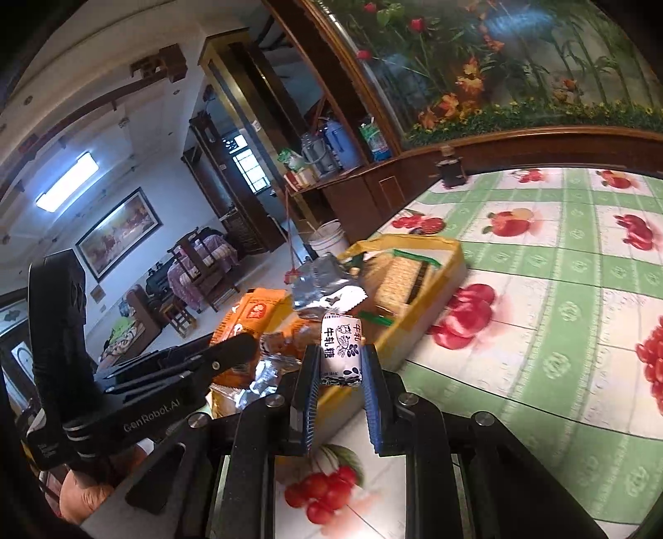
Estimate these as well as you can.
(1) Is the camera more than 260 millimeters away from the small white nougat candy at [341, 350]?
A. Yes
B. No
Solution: B.
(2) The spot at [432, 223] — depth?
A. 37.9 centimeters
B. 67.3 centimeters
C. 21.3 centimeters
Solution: A.
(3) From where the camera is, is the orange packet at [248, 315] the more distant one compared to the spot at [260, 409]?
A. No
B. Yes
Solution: B.
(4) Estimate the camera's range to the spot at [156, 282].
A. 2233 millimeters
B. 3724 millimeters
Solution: B.
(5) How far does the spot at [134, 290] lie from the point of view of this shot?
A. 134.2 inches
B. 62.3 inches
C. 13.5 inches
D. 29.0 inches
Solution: A.
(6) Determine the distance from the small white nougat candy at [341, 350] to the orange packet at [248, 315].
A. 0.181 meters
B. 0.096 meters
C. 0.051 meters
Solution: B.
